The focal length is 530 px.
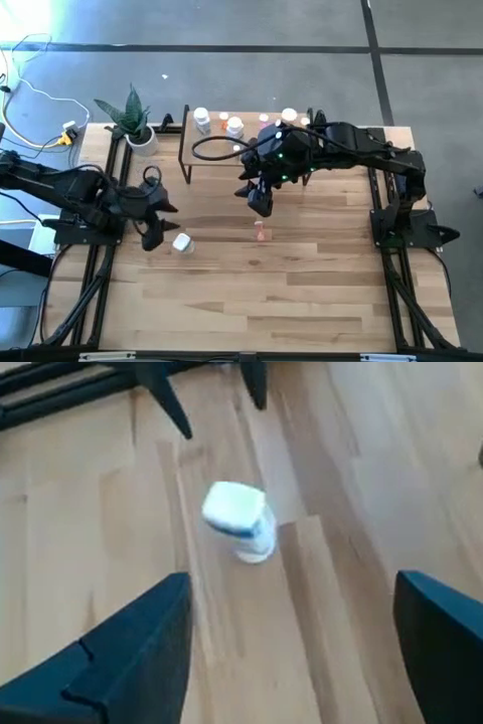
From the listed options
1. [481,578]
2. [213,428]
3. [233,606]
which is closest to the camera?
[481,578]

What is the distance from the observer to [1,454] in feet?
2.05

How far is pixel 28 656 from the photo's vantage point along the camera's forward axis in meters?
0.53

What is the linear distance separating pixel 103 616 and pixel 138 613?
1.496 feet

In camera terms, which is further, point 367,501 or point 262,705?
point 367,501

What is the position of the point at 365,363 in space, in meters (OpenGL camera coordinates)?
(0.133, 0.193, -0.550)

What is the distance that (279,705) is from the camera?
456 mm

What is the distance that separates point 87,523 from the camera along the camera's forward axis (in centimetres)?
56.3

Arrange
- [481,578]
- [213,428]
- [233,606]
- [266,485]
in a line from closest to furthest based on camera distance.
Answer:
[481,578] → [233,606] → [266,485] → [213,428]

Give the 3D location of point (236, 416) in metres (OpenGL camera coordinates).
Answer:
(-0.005, 0.137, -0.565)

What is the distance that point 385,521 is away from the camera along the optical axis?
0.49 meters

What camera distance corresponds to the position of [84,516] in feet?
1.86

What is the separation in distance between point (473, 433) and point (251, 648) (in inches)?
11.45

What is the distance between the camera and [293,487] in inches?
20.46

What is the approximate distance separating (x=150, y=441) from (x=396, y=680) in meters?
0.35

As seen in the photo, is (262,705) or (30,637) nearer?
(262,705)

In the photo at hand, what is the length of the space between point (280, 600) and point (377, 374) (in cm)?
25.8

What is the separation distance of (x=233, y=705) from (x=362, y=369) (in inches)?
14.16

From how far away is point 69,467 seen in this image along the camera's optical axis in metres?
0.59

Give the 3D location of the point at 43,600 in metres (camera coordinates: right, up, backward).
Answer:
(-0.200, -0.057, -0.543)

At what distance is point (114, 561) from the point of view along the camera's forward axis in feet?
1.77

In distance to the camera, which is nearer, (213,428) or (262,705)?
(262,705)

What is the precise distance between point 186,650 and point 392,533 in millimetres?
411
